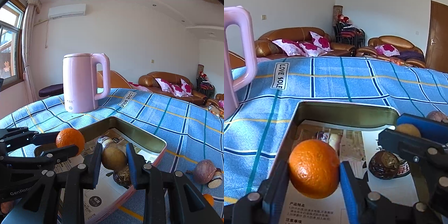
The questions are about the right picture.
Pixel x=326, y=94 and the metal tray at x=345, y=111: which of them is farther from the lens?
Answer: pixel x=326, y=94
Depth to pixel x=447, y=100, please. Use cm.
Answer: 41.6 cm
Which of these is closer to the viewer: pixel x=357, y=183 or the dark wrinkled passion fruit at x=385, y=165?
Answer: pixel x=357, y=183
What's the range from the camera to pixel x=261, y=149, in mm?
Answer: 198 mm
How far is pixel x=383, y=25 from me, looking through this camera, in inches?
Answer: 144.6 in
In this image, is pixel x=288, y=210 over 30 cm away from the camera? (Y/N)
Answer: N
